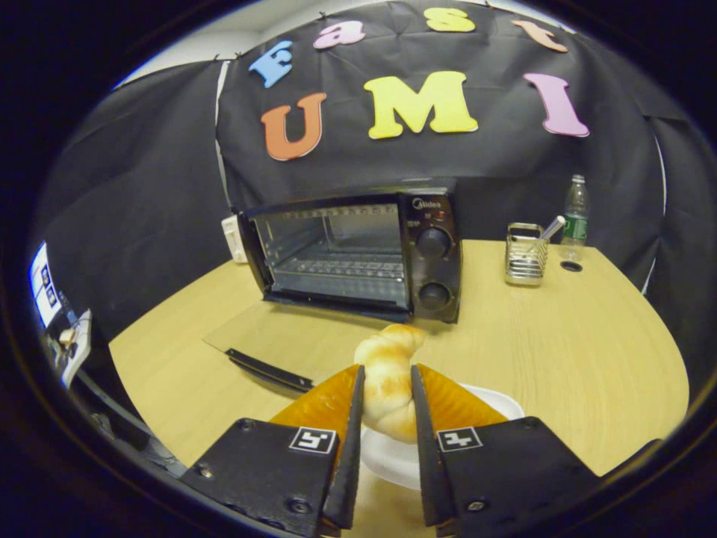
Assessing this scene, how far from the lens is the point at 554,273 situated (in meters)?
0.364

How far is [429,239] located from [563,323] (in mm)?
250

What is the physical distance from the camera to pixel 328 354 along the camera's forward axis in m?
0.294

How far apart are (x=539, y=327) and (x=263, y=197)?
1.072 meters

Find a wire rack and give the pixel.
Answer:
(346, 269)

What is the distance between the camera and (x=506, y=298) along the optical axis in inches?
13.17

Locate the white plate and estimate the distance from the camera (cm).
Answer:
(503, 403), 16.4 cm

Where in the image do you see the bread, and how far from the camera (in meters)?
(388, 373), 0.123 meters

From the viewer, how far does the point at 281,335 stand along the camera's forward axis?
0.351 m

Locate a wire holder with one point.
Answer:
[526,254]

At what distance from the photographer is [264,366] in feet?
0.745

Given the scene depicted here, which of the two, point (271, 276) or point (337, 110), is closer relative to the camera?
point (271, 276)

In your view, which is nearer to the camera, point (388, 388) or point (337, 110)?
point (388, 388)

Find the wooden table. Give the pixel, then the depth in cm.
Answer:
[578,359], 17.9 cm

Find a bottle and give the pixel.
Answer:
(576, 205)

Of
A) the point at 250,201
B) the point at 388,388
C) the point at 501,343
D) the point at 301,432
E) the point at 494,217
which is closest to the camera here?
the point at 301,432

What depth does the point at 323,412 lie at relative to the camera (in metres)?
0.089

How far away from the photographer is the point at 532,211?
559mm

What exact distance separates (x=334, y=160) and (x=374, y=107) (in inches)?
10.29

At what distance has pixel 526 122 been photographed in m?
0.448

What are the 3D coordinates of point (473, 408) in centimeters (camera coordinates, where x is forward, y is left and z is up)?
(8.1, -4.9, -7.1)

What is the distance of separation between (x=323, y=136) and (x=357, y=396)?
2.966 ft

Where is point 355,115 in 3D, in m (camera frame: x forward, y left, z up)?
(0.673, 0.027, 0.600)
